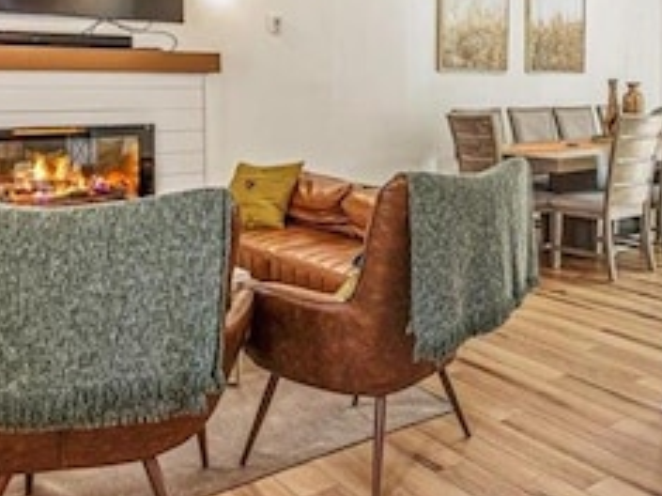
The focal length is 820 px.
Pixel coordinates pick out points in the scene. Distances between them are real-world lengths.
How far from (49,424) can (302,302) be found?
0.77m

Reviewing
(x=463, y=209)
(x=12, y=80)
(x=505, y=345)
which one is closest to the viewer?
(x=463, y=209)

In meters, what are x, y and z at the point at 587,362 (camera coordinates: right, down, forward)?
(1.12, 0.49, 3.51)

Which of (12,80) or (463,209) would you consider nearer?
(463,209)

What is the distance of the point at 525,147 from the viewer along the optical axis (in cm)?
572

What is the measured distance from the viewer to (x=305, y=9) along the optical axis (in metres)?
5.62

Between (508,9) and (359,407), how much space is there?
4488 mm

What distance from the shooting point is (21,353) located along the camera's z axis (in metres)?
2.00

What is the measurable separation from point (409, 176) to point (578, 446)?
1.14 m

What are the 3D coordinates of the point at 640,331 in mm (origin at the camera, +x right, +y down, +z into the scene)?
(1501, 406, 3840)

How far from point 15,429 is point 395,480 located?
1.11 metres

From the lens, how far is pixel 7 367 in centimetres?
202

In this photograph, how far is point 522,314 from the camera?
4.24 meters

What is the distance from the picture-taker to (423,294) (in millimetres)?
2391

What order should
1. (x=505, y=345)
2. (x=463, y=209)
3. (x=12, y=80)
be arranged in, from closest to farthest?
(x=463, y=209), (x=505, y=345), (x=12, y=80)

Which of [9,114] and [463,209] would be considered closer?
[463,209]

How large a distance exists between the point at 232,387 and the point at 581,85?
501 centimetres

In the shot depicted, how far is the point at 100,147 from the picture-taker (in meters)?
5.05

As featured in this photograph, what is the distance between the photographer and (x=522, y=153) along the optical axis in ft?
17.7

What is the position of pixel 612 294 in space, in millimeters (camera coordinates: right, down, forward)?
(1599, 268, 4499)

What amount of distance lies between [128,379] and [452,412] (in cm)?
146

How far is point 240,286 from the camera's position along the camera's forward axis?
8.82 ft
